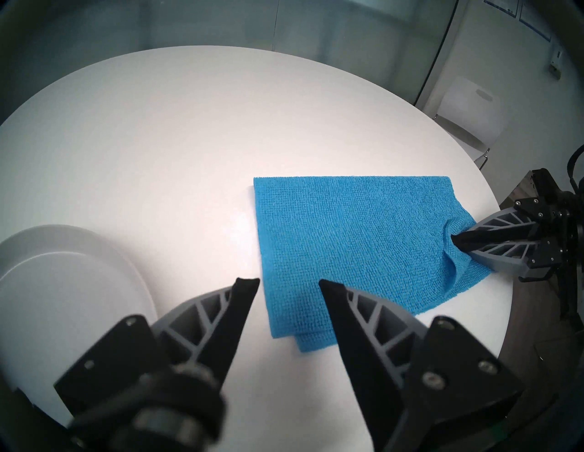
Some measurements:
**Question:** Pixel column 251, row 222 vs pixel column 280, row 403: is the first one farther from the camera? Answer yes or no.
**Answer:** yes

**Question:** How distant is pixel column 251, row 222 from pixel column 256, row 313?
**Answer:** about 7.1 cm

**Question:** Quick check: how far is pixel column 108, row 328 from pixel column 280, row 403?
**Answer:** about 10.2 cm

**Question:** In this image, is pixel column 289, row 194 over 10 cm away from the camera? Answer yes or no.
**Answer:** yes

